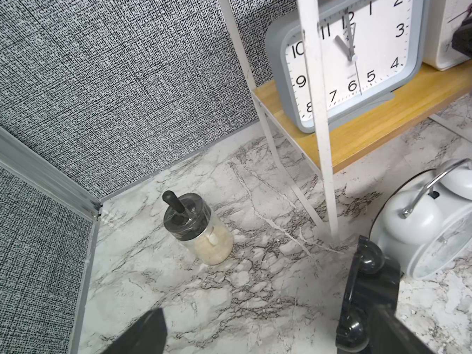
What is the depth gap between the gripper fingertips and the black clock at (366,286), along the approach direction only, in mm? A rough figure will do.
Answer:
88
Is the black clock at (366,286) to the gripper's left or to its right?
Answer:
right
